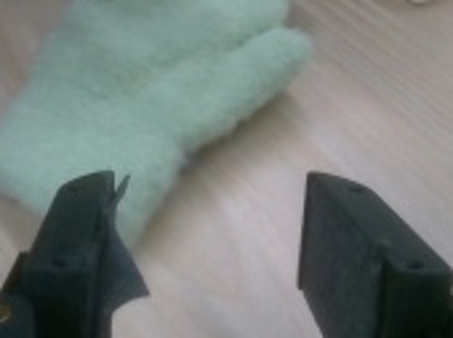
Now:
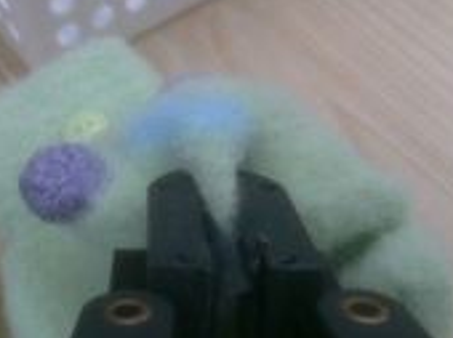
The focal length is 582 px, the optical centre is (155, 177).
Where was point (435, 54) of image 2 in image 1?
out of view
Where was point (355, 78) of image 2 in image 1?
out of view
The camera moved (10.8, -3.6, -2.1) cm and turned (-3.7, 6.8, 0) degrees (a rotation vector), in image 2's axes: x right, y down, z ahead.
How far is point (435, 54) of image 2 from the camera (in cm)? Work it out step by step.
In image 1: out of view, so can't triangulate
Estimated depth ~ 23.0 cm
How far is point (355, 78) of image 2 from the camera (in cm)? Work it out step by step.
In image 1: out of view, so can't triangulate
Estimated depth ~ 22.5 cm
